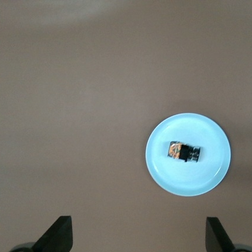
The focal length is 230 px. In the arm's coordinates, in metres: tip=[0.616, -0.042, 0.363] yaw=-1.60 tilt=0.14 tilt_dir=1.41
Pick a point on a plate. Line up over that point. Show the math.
Plate: pixel (190, 179)
Where the gripper would land: (171, 159)
Error right in the image ≈ 0.041 m
Error up in the image ≈ -0.048 m
Image right, in the arm's axes = (cos(yaw), sin(yaw)) = (cos(-1.60), sin(-1.60)) = (-0.029, -1.000)
Image up, in the arm's axes = (-sin(yaw), cos(yaw)) = (1.000, -0.029)
Move = error right × image right + error up × image up = 0.041 × (-0.029, -1.000) + (-0.048) × (1.000, -0.029) = (-0.049, -0.040) m
Goal = tip + move = (0.616, -0.042) + (-0.049, -0.040) = (0.567, -0.082) m
Length of the move = √((-0.049)² + (-0.040)²) = 0.063 m
Already lined up (within 0.02 m)? 0.063 ≥ 0.02, so no
